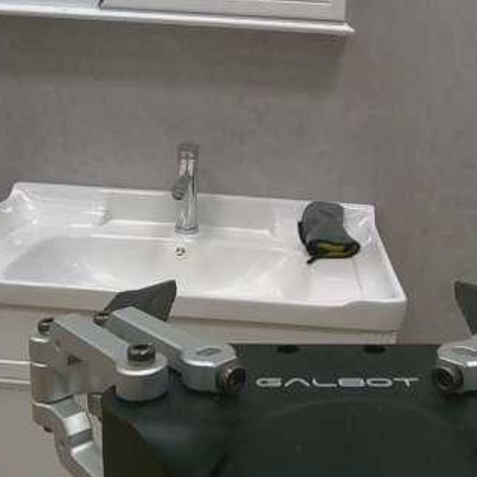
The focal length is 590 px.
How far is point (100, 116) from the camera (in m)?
1.241
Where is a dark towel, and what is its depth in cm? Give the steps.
Position in the image: (322, 235)
Opposite edges: (301, 240), (343, 225)
Span in the image = sqrt((343 - 301)^2 + (240 - 225)^2) = 45 px
Real span: about 8.9 cm
Distance from the camera = focal length * real span / span in the image = 590 * 8.9 / 45 = 116.7 cm
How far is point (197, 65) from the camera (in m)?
1.217
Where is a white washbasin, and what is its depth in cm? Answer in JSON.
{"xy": [56, 247], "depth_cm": 111.3}
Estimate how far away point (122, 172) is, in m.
1.260
